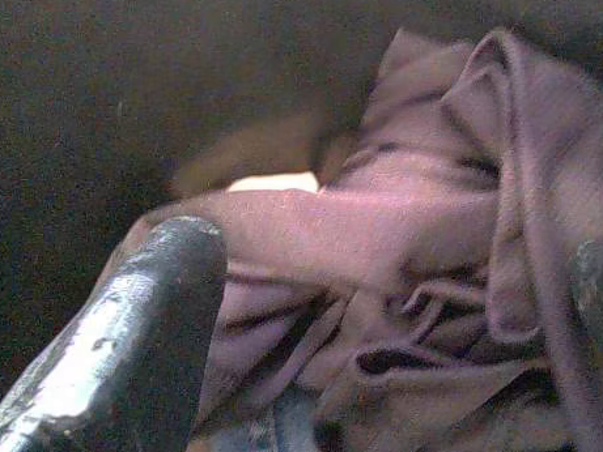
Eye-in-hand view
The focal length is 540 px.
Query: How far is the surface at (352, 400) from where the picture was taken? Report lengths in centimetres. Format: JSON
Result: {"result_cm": 14.1}
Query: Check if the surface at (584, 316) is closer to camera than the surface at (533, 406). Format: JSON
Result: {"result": true}
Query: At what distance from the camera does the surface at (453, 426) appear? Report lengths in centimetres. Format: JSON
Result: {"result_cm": 12.8}
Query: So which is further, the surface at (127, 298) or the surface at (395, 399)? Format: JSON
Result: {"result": "surface at (395, 399)"}
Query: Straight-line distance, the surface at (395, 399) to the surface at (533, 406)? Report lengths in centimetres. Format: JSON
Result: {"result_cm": 3.3}
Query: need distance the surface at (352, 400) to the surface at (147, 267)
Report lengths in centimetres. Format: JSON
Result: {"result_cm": 8.2}
